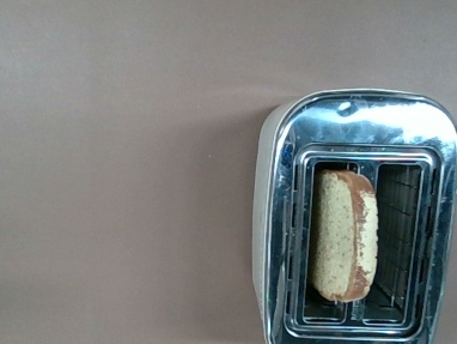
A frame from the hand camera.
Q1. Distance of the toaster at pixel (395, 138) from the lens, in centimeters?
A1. Around 36.5 centimeters.

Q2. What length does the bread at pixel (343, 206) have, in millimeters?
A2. Around 102 millimeters.

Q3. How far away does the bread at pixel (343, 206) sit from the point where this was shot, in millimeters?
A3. Around 356 millimeters.

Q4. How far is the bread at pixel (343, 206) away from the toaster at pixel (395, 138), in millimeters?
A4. Around 70 millimeters.

